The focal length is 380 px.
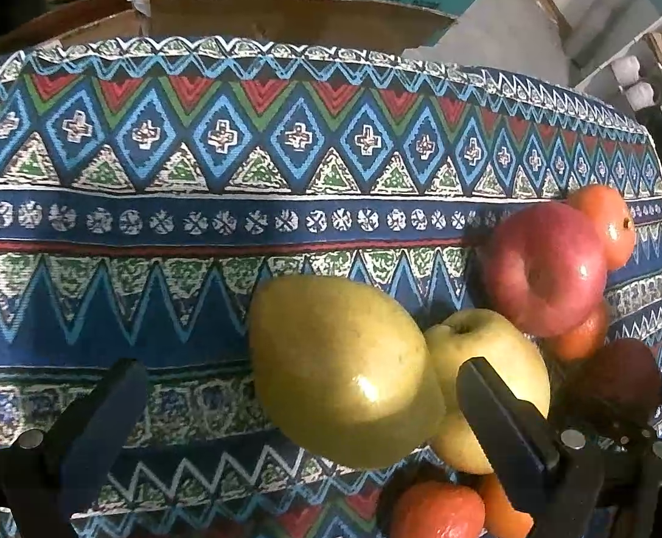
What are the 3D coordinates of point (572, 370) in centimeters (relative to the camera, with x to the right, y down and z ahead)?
(15.7, 6.7, 19.9)

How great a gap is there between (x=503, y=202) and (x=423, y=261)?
0.08 metres

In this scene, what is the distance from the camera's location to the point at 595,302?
0.16 meters

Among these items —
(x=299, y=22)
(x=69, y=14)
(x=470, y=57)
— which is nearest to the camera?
(x=299, y=22)

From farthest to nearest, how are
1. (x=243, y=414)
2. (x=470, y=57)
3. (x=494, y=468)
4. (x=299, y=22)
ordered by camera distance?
1. (x=470, y=57)
2. (x=299, y=22)
3. (x=243, y=414)
4. (x=494, y=468)

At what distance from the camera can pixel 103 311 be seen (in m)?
0.13

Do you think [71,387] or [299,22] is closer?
[71,387]

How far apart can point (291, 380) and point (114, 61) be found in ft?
0.54

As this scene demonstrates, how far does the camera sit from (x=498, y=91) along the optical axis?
0.22 meters

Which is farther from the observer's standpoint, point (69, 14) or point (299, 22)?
point (69, 14)

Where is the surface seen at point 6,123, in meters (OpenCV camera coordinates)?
(-0.141, -0.063, 0.108)

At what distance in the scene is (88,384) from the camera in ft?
0.39

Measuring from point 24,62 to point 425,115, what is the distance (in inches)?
8.75

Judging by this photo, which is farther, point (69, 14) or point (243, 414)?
point (69, 14)

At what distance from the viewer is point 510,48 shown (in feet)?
2.96

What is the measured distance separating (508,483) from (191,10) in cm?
38.2

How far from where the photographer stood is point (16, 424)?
3.78 inches

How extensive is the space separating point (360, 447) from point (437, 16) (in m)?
0.44

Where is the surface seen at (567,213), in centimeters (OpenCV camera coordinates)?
(12.0, -2.6, 16.0)

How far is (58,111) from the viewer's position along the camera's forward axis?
12.1 centimetres

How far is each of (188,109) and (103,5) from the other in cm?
49.0

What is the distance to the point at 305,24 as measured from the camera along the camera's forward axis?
0.32 meters

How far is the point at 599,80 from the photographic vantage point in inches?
32.90
